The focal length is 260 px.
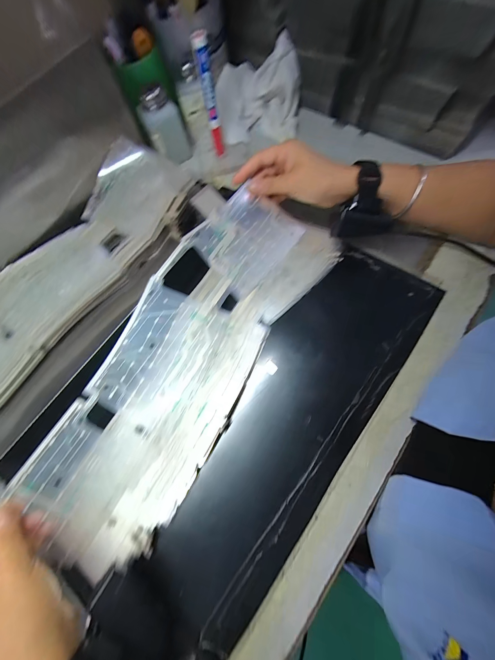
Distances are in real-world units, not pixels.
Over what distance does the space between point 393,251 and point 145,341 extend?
13.00 inches

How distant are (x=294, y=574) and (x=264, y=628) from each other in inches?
1.82

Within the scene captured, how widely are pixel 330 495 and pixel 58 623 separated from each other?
23.9 centimetres

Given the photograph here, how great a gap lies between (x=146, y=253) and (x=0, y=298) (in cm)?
19.2

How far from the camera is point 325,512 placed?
0.256 meters

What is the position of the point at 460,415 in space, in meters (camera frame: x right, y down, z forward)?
(0.175, 0.070, 0.217)

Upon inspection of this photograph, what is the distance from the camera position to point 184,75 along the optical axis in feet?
1.318

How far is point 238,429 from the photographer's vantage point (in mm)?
289

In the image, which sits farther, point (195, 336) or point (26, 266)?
point (26, 266)

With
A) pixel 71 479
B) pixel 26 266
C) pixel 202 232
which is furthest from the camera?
pixel 26 266

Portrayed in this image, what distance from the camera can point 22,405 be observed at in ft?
1.106

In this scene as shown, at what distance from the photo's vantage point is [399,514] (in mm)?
218

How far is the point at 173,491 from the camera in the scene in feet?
0.879

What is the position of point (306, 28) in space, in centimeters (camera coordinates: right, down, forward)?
(8.4, -43.0, 37.6)

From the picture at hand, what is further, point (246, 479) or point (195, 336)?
point (195, 336)

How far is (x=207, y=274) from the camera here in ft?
1.102

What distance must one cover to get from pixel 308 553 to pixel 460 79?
0.547 metres

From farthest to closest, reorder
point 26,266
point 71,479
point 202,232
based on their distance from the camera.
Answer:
point 26,266
point 202,232
point 71,479

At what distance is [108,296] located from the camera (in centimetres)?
36.6

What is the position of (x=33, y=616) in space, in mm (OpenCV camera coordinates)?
(-156, 210, 193)

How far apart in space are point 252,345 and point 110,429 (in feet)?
0.587

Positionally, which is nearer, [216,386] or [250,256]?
[216,386]

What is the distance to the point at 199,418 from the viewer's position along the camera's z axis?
0.922 ft
